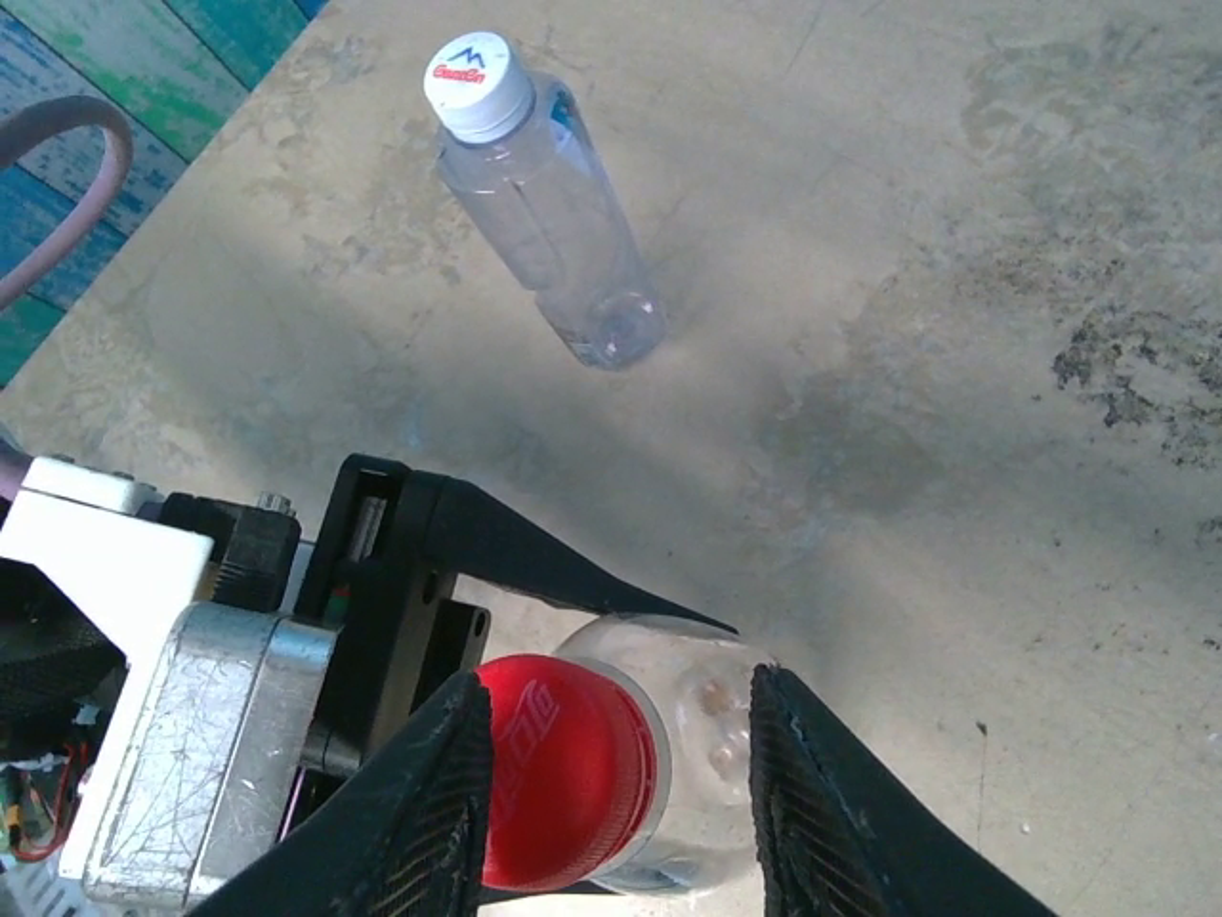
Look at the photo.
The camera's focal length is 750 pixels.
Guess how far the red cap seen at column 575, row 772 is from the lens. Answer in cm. 11.0 centimetres.
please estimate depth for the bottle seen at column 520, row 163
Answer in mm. 258 millimetres.
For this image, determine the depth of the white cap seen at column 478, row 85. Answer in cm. 23.7 centimetres.
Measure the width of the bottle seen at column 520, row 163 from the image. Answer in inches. 2.1 inches.
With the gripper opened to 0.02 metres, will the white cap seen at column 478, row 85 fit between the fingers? No.
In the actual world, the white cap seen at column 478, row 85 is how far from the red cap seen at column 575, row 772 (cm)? 21.1 centimetres.
